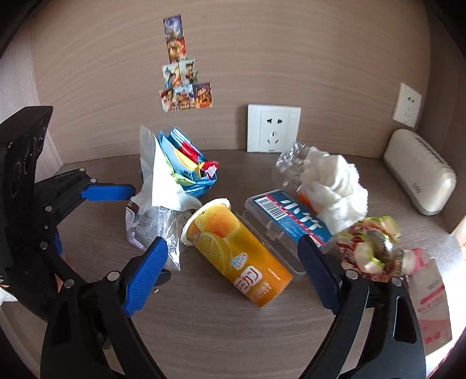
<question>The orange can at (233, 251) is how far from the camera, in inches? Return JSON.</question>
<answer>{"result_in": 4.9}</answer>
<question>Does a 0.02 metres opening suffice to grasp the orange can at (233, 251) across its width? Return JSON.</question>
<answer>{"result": false}</answer>
